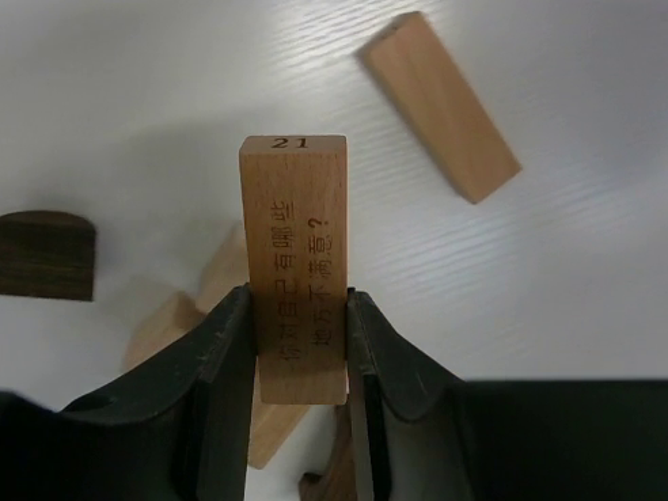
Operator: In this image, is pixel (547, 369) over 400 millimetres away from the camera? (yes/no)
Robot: No.
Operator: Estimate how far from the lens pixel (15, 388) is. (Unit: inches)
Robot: 8.9 inches.
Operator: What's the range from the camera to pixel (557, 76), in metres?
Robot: 0.212 metres.
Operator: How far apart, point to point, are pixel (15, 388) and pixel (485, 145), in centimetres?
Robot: 22.0 centimetres.
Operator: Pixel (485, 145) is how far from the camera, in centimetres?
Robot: 20.6 centimetres.
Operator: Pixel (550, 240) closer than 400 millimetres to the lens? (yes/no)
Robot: Yes.
